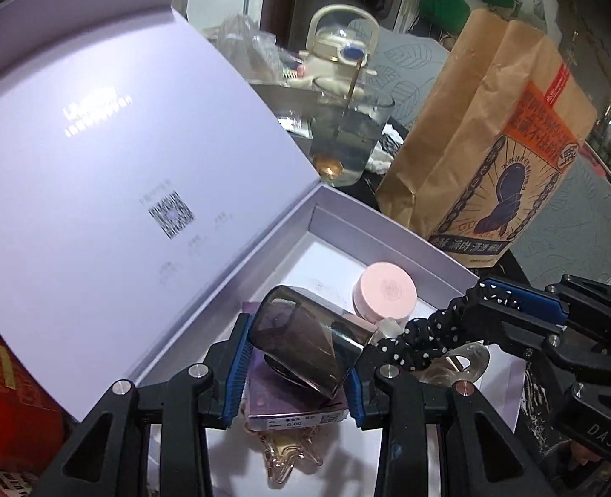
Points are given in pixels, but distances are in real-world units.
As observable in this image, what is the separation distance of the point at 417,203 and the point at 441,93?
0.325ft

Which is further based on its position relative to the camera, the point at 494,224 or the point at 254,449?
the point at 494,224

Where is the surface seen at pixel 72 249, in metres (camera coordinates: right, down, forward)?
(-0.106, 0.000, 0.084)

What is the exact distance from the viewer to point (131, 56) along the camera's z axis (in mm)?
109

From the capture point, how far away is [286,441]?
0.122m

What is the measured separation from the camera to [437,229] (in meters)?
0.194

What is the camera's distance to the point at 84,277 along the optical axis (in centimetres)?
8.7

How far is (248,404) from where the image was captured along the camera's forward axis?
106 mm

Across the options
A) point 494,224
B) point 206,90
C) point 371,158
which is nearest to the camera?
point 206,90

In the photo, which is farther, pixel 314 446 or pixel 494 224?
pixel 494 224

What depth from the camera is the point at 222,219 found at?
0.139 meters

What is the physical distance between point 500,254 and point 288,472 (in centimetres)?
30.5

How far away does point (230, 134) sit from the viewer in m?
0.151

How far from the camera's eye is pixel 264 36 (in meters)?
0.235

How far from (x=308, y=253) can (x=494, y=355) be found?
0.671 feet

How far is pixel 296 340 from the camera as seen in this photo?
0.301 feet

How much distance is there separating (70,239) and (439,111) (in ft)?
0.832

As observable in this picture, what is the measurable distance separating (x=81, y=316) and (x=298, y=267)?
6.47 inches

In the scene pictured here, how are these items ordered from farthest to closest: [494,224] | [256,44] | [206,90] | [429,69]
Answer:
[429,69] → [256,44] → [494,224] → [206,90]

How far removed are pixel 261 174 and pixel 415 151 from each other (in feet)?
0.451

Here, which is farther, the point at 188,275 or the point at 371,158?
the point at 371,158

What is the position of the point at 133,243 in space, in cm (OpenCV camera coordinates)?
(-8.2, -0.3, 10.5)

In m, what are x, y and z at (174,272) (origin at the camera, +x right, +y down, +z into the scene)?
(-0.064, 0.012, 0.117)
